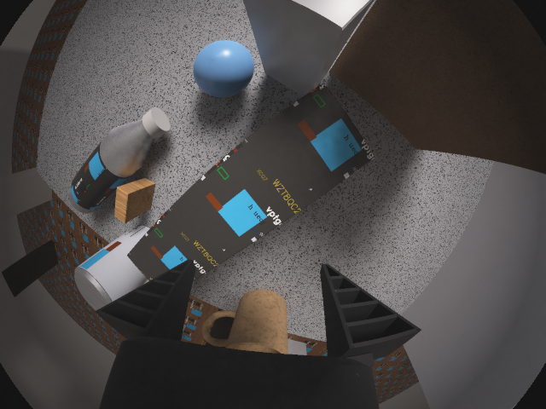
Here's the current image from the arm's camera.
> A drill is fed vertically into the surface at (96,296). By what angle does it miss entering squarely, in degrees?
1°
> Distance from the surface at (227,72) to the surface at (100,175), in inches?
6.8 inches
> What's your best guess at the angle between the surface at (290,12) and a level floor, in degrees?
90°
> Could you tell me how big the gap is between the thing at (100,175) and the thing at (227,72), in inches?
2.0 inches
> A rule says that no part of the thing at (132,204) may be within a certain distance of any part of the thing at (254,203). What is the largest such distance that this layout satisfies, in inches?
1.2 inches
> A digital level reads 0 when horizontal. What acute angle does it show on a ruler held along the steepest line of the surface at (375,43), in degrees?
90°
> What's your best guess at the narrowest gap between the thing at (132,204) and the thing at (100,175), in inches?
0.3 inches
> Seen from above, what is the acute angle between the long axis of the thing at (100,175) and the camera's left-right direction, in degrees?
25°
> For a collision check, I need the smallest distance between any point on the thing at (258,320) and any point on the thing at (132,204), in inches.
6.2 inches
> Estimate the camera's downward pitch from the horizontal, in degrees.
73°
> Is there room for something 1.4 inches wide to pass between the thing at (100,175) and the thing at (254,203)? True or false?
True
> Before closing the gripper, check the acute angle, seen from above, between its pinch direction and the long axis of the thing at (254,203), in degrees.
38°
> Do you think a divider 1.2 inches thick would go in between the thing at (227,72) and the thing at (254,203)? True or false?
True
